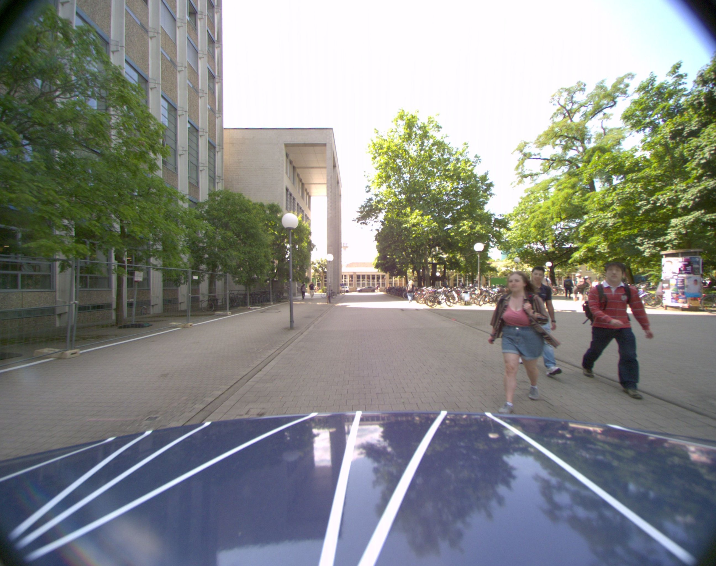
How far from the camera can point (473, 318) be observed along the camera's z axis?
36.0 feet

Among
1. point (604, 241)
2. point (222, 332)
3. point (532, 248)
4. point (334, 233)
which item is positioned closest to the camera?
point (222, 332)

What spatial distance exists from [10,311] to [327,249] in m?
21.2

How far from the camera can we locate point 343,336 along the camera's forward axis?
8.12m

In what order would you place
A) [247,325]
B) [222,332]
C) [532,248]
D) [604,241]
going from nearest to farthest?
[222,332] → [247,325] → [604,241] → [532,248]

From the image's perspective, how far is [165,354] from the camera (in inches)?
230

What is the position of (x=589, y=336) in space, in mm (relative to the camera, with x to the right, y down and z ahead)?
(3319, 727, 3632)

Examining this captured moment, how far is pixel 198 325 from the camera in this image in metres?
9.84

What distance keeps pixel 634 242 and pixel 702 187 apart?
3088mm

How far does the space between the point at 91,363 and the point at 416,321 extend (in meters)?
9.82

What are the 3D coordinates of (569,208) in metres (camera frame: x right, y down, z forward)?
(19.20, -7.06, 23.03)

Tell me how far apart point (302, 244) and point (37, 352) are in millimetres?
14791

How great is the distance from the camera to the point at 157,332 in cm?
839

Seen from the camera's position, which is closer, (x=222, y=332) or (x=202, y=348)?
(x=202, y=348)

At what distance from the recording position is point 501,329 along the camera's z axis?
3.25m

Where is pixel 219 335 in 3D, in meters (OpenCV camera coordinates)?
(-4.51, 1.59, 8.11)

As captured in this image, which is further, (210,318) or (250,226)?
(250,226)

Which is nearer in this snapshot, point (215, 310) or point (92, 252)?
point (92, 252)

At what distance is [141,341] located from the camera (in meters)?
7.08

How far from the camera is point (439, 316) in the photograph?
11783 mm

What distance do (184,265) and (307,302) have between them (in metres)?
12.1

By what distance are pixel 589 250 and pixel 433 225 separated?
35.6 feet

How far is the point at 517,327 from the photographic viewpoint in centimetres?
301
